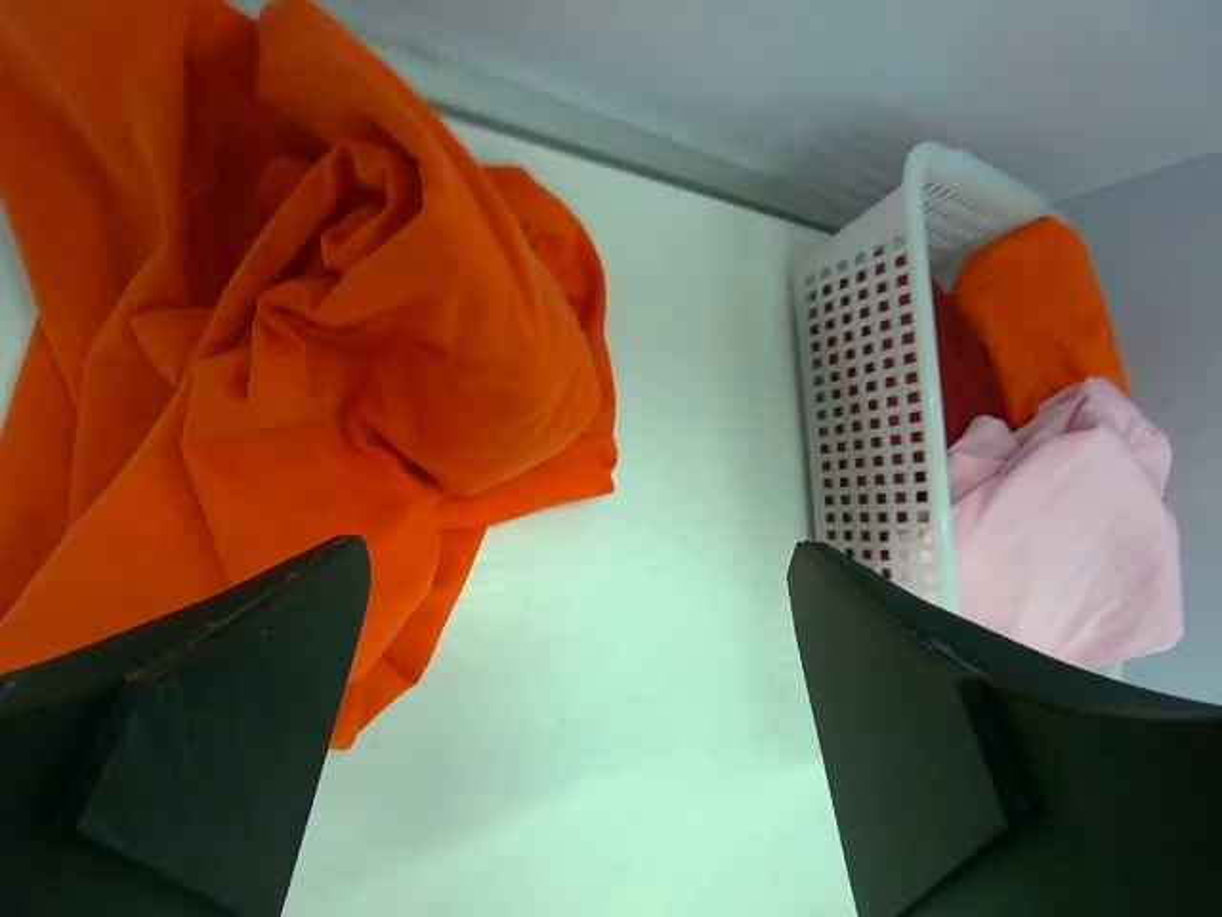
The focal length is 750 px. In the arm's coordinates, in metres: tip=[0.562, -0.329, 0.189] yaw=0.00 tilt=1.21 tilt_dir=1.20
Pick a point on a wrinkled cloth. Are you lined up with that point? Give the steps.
Wrinkled cloth: pixel (1066, 543)
Spot straight below the gripper: (281, 573)
Offset right in the picture ≈ 0.379 m
Offset up in the picture ≈ 0.026 m
Picture right, in the arm's axes = (cos(yaw), sin(yaw)) = (cos(0.00), sin(0.00)) = (1.000, 0.000)
Picture up, in the arm's axes = (-sin(yaw), cos(yaw)) = (0.000, 1.000)
Move = offset right × picture right + offset up × picture up = 0.379 × (1.000, 0.000) + 0.026 × (0.000, 1.000) = (0.379, 0.026) m
Target = tip + move = (0.562, -0.329) + (0.379, 0.026) = (0.941, -0.303) m
Length of the move = √(0.379² + 0.026²) = 0.380 m
Lined up (within 0.02 m)? 0.380 ≥ 0.02, so no
